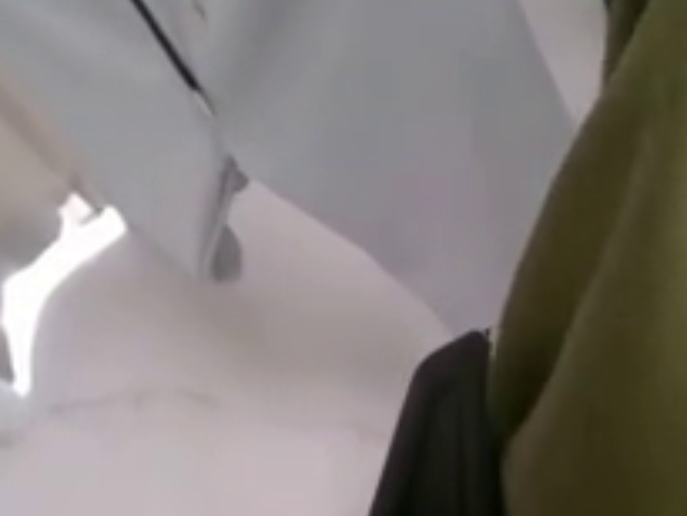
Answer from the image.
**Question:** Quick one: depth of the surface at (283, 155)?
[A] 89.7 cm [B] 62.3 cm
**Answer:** B

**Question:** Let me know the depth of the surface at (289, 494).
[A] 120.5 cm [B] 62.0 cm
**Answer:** A

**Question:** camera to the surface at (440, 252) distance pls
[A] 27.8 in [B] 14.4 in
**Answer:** A

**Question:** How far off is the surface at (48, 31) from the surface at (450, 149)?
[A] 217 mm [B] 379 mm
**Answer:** A

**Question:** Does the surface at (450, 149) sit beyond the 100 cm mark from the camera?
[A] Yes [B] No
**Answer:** B

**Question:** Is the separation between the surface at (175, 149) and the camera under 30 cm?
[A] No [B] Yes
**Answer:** A

